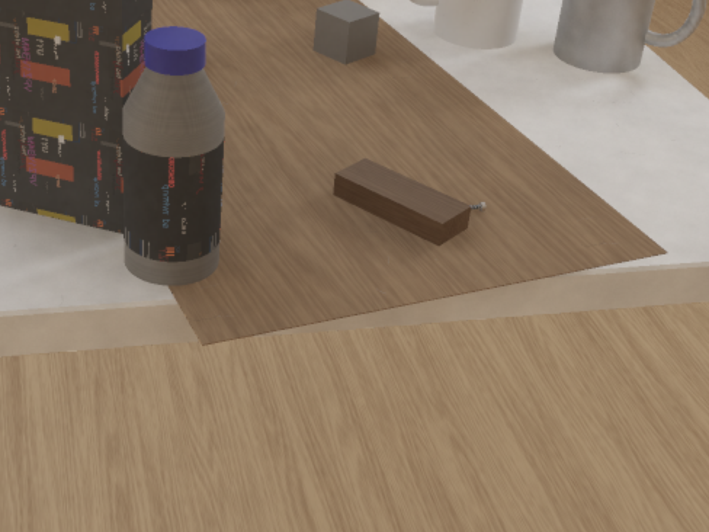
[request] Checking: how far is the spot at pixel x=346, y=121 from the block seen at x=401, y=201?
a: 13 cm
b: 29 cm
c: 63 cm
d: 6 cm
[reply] a
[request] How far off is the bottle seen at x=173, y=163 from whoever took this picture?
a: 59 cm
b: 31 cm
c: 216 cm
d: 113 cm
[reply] a
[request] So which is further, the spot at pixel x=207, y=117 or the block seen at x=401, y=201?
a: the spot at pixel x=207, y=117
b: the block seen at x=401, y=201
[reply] b
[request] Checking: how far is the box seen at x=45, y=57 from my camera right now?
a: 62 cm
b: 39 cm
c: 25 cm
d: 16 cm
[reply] a
